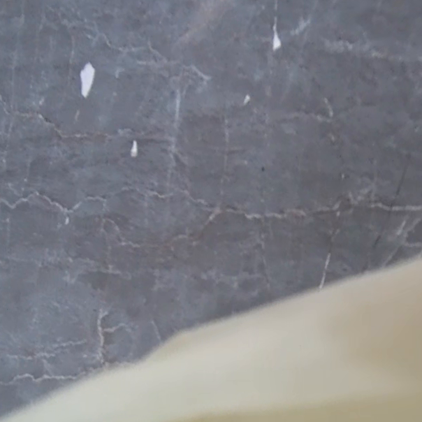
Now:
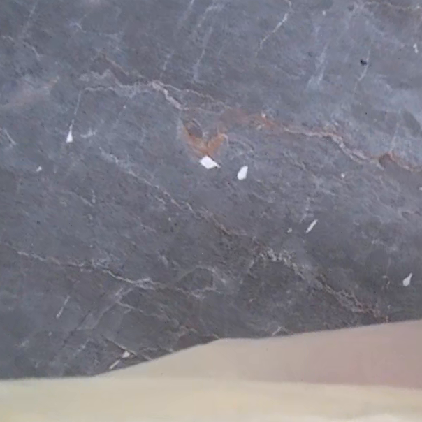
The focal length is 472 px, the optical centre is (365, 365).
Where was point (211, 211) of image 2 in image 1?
out of view
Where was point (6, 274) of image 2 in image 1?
[239, 249]
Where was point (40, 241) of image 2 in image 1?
[272, 193]
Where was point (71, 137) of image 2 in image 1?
[278, 40]
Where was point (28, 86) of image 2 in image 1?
[207, 0]
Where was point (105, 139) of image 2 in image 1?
[325, 24]
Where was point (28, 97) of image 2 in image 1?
[210, 13]
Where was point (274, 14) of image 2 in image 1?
out of view
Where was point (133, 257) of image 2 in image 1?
[410, 173]
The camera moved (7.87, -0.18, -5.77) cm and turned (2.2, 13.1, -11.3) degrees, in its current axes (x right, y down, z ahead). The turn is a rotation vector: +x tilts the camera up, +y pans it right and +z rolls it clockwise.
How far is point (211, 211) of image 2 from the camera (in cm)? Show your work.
In image 1: out of view, so can't triangulate
Depth by eye ≈ 17.5 cm
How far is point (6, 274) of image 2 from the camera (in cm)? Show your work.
In image 1: (239, 249)
Lens distortion: small, but non-square pixels can throw off triangulation
Depth by eye ≈ 17.9 cm
